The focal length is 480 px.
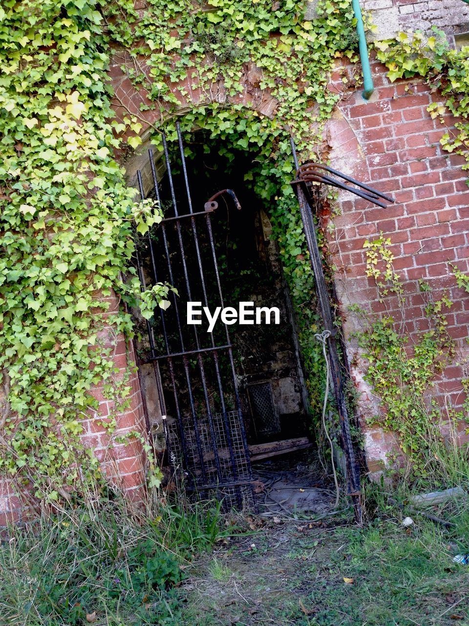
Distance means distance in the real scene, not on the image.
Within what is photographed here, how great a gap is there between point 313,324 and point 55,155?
2.36m

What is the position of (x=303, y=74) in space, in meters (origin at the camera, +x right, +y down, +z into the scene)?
(0.51, -1.78, 3.54)

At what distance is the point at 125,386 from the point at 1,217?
54.7 inches

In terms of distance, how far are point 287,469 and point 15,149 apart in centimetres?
385

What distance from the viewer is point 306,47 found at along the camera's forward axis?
11.5ft

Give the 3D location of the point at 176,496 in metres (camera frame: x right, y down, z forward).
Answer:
(-0.43, 1.35, 3.51)

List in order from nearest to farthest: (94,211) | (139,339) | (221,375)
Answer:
(94,211)
(139,339)
(221,375)

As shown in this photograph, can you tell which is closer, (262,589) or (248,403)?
(262,589)

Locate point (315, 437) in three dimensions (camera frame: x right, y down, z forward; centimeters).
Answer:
(90, 137, 523)

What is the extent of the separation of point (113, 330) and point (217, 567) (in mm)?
1658

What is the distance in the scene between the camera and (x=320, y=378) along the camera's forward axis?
4.25 meters

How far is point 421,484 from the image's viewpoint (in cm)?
340

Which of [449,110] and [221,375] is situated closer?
[449,110]

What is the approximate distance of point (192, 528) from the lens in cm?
331

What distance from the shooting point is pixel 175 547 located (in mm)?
3102

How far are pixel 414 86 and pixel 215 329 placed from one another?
3640 mm

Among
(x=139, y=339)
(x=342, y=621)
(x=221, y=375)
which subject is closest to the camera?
(x=342, y=621)

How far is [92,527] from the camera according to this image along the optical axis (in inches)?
120

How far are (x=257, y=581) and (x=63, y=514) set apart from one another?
131cm

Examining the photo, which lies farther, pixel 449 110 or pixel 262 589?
pixel 449 110

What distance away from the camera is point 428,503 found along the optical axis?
3217 millimetres

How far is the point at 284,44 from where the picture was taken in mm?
3512

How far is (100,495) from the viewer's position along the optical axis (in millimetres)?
3184
